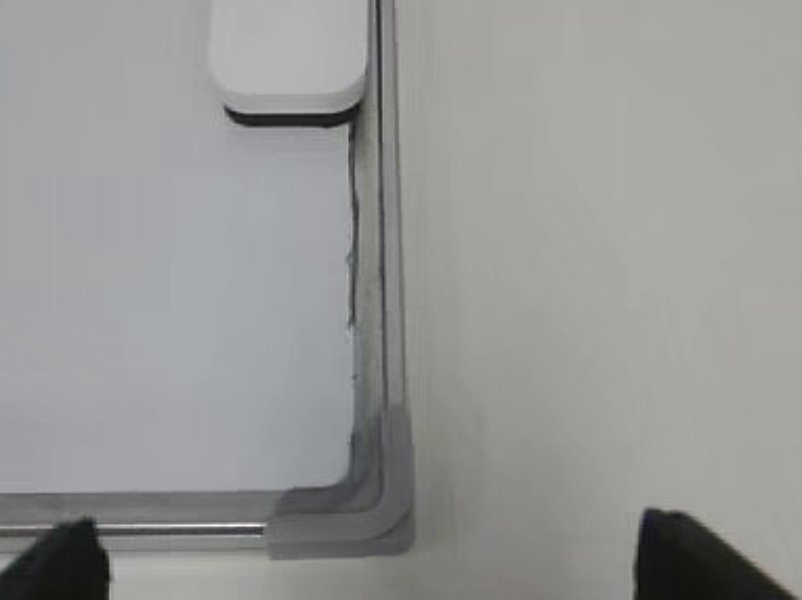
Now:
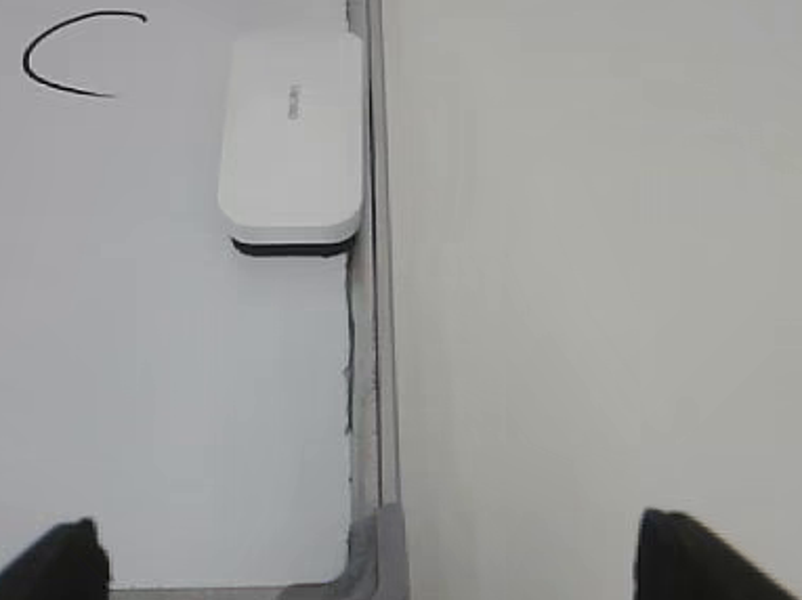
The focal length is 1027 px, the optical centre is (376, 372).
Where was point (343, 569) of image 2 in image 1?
[346, 472]
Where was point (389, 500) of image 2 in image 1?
[394, 401]
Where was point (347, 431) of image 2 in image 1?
[350, 324]
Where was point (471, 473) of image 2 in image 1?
[481, 368]
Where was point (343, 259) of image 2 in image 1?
[346, 129]
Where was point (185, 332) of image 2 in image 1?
[177, 213]
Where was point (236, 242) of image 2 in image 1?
[230, 111]
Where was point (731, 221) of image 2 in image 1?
[771, 83]
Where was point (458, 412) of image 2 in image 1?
[469, 301]
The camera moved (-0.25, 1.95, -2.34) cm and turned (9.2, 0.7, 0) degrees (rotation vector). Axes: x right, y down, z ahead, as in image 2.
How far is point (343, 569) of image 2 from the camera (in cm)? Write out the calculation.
Same point in image 1: (346, 472)
Lens distortion: small
Without the rotation = (346, 472) rotated by (-9.2, -0.7, 0) degrees = (332, 643)
Parallax in y = 643 − 569 = 74 px
Pixels from centre = 643 − 372 = 271 px
Depth = (focal length × move down − pixels from centre × move ahead) / parallax = (1027 × 1.95 − 271 × (-2.34)) / 74 = (2002.65 − (-634.14)) / 74 = 2636.79 / 74 = 35.6 cm
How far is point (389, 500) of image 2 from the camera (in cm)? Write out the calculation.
Same point in image 1: (394, 401)
Lens distortion: small
Without the rotation = (394, 401) rotated by (-9.2, -0.7, 0) degrees = (382, 568)
Parallax in y = 568 − 500 = 68 px
Pixels from centre = 568 − 372 = 196 px
Depth = (focal length × move down − pixels from centre × move ahead) / parallax = (1027 × 1.95 − 196 × (-2.34)) / 68 = (2002.65 − (-458.64)) / 68 = 2461.29 / 68 = 36.2 cm
